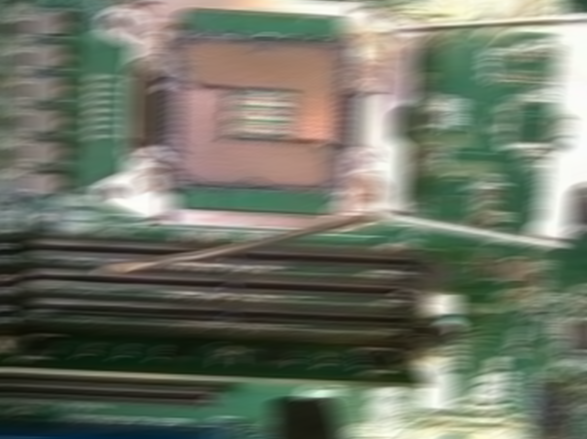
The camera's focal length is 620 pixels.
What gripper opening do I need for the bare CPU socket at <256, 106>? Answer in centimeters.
5.9
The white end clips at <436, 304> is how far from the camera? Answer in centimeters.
19.6
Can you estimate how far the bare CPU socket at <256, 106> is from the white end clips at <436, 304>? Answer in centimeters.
8.7
